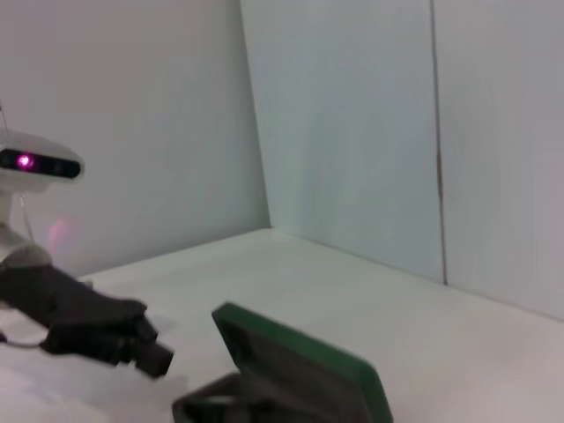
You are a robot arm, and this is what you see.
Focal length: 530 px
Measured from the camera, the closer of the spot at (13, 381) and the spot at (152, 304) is the spot at (13, 381).
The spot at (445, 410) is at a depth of 39.9cm.
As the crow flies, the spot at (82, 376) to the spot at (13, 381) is 6.7cm.
